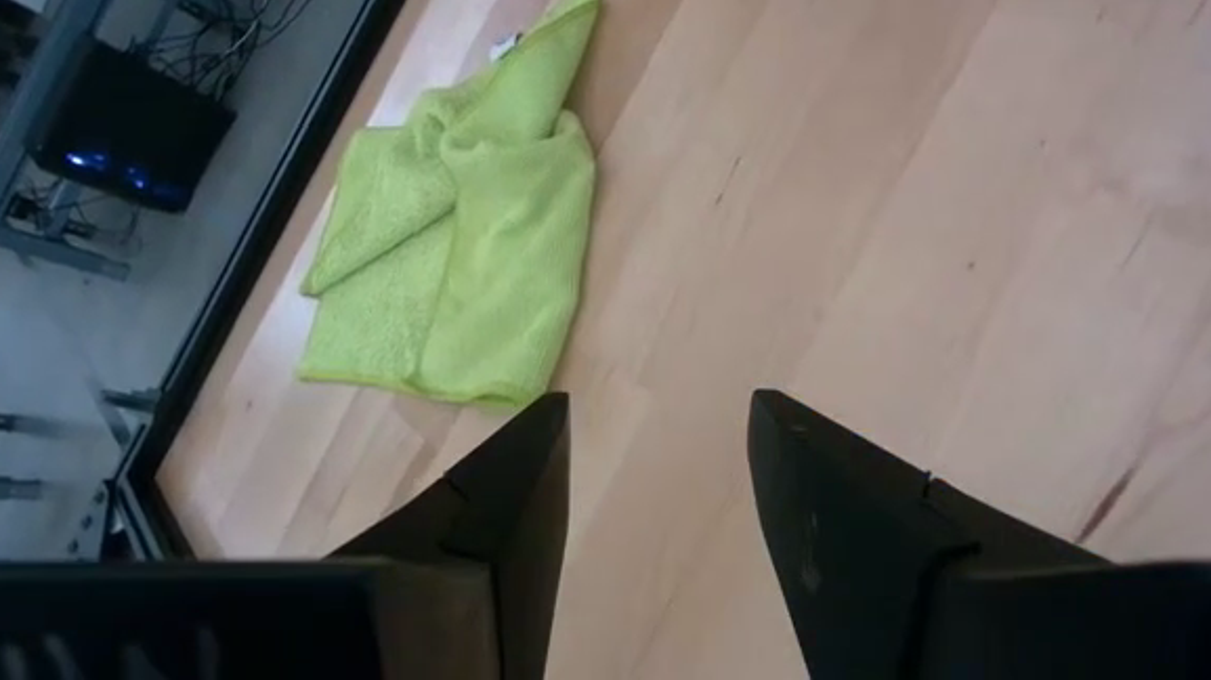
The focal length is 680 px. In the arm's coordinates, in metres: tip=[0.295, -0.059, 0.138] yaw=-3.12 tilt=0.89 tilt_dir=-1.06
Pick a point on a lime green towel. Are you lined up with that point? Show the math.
Lime green towel: at (443, 278)
Spot straight below the gripper: (844, 516)
Offset right in the picture: about -0.189 m
Offset up in the picture: about 0.136 m
Picture right, in the arm's axes = (cos(yaw), sin(yaw)) = (cos(-3.12), sin(-3.12)) = (-1.000, -0.022)
Picture up, in the arm's axes = (-sin(yaw), cos(yaw)) = (0.022, -1.000)
Move = offset right * picture right + offset up * picture up = -0.189 * (-1.000, -0.022) + 0.136 * (0.022, -1.000) = (0.192, -0.132) m
Goal = tip + move = (0.295, -0.059) + (0.192, -0.132) = (0.487, -0.191) m
Distance to move = sqrt(0.192^2 + (-0.132)^2) = 0.233 m
Lined up (within 0.02 m)? 0.233 >= 0.02, so no
